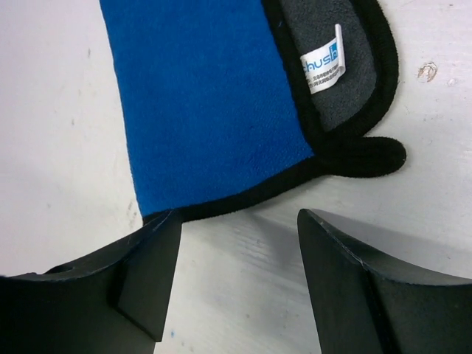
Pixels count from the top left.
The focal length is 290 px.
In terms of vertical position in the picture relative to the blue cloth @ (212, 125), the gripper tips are further down.
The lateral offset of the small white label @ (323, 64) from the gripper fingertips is 41 mm right.
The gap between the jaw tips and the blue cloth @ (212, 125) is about 57 mm.
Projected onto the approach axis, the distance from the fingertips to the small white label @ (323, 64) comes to 52 mm.
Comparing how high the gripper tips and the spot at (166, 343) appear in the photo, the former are higher.
